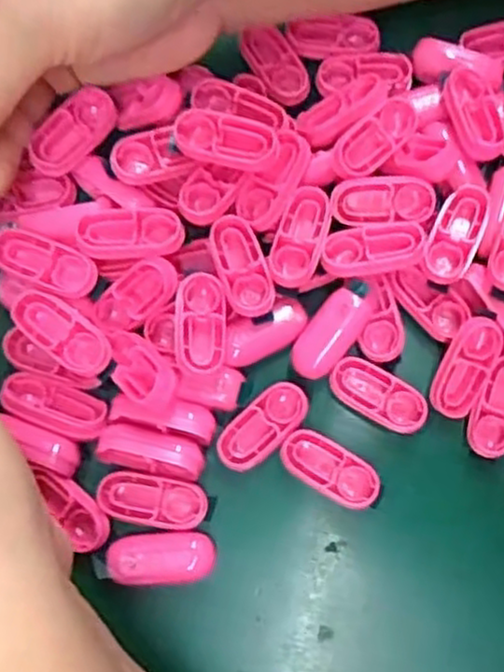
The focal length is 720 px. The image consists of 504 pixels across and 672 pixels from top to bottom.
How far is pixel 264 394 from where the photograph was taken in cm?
23.7

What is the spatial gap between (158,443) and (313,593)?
2.75 inches

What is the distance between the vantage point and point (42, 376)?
242mm

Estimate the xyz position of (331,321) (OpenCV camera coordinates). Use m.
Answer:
(0.027, -0.004, 0.235)

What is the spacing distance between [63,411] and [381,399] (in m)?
0.103

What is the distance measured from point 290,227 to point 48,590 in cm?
13.7

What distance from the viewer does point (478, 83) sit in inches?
9.82

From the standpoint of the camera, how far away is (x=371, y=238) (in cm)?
23.6

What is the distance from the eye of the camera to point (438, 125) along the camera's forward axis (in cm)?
25.3

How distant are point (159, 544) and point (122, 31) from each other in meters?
0.151

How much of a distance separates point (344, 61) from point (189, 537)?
0.175m

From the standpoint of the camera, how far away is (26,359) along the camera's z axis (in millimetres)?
243

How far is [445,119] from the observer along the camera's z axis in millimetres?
253

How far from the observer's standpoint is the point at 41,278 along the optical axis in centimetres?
23.7

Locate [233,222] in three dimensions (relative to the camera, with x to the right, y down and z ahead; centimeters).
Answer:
(-0.5, -3.7, 24.0)

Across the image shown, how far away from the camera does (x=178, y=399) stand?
23.5 cm

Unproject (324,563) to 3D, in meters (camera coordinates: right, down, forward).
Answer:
(0.024, 0.075, 0.232)
